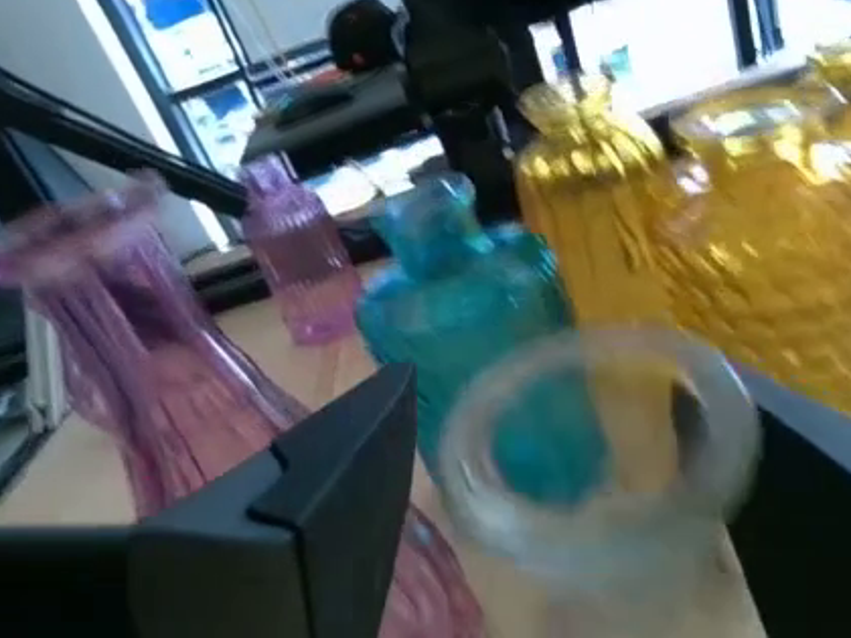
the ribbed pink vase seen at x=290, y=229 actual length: 14 cm
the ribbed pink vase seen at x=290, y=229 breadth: 6 cm
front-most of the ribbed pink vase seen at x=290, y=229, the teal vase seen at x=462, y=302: the teal vase
